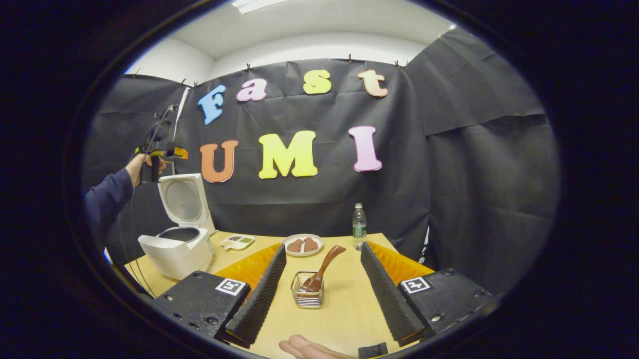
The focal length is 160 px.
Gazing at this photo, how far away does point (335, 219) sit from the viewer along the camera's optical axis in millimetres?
887

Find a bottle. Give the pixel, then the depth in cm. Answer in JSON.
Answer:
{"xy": [359, 226], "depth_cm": 62.7}

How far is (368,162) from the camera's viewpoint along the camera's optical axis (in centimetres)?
85.5

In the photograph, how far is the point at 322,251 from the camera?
63.8 centimetres

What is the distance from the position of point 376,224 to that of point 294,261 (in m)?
0.551

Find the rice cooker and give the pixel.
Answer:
[179,239]

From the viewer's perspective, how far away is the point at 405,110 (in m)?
0.842

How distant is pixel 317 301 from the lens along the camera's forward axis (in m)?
0.277

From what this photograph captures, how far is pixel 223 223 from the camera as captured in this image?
0.887 meters

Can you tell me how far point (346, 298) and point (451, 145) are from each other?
91.8 cm

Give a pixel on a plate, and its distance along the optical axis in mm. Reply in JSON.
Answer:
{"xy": [302, 245], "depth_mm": 690}

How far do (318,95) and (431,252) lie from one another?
1385mm

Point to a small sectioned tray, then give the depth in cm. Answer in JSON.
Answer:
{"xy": [237, 243], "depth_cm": 67.7}

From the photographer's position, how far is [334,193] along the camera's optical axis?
0.875m

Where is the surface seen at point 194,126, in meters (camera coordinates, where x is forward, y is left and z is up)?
(0.799, 0.893, 0.452)

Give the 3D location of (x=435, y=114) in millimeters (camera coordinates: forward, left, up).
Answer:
(701, -695, 470)

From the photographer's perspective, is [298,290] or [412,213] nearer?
[298,290]

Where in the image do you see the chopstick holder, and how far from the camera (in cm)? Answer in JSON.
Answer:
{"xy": [308, 295], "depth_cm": 27.5}

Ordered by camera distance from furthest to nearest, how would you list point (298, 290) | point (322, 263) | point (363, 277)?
point (322, 263)
point (363, 277)
point (298, 290)

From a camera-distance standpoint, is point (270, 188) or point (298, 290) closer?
point (298, 290)

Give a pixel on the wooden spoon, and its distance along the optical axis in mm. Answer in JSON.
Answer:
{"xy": [317, 278], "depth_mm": 324}

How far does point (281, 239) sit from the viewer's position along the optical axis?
777 millimetres

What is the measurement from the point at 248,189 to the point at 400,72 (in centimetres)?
146.8
